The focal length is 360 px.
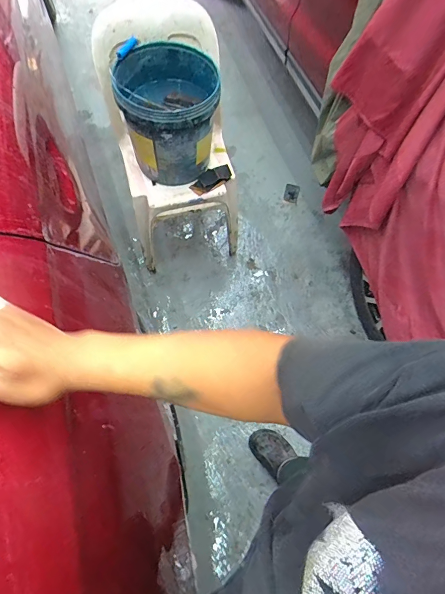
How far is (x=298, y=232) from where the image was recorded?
1.734m

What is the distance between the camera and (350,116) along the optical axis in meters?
1.112

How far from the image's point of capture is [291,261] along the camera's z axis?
5.520ft

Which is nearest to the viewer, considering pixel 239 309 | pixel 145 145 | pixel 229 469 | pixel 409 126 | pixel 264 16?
pixel 409 126

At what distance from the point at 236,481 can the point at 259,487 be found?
0.086m

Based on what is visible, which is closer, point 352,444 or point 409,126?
point 352,444

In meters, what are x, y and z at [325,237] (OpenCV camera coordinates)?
(0.488, -0.283, 1.705)

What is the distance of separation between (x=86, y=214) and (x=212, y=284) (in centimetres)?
78.6

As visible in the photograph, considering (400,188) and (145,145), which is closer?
(400,188)

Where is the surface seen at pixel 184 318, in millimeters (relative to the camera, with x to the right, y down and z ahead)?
(-161, 92, 1544)

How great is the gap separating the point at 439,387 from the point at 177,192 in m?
1.187

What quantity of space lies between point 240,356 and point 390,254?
97.7cm

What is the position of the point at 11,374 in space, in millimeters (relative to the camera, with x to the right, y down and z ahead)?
(-192, 70, 336)

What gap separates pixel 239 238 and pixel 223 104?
0.826 meters

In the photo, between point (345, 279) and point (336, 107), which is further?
point (345, 279)

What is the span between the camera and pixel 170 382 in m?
0.361

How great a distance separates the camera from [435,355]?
23.9 centimetres

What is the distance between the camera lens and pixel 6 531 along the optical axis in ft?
1.052

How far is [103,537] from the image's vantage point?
573mm

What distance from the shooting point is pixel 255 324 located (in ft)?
5.074

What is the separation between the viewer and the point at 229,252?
1.691 m

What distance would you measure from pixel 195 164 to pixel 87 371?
102.9cm

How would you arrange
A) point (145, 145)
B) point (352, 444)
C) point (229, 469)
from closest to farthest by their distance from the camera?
point (352, 444) < point (145, 145) < point (229, 469)
